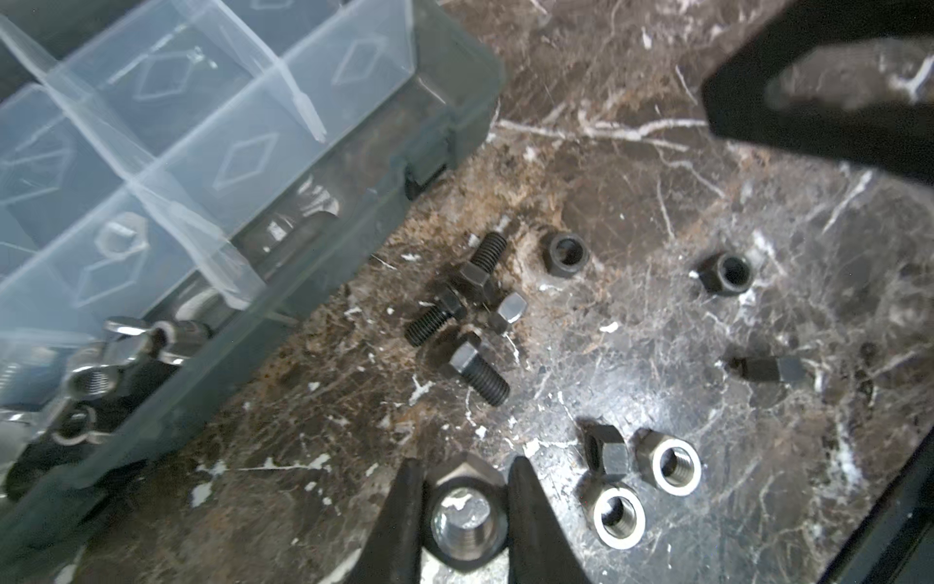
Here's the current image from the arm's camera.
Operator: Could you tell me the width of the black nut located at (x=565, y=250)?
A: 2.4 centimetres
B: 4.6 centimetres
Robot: A
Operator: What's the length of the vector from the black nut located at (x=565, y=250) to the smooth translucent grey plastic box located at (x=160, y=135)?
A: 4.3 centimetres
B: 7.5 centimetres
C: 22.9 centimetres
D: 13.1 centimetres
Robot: C
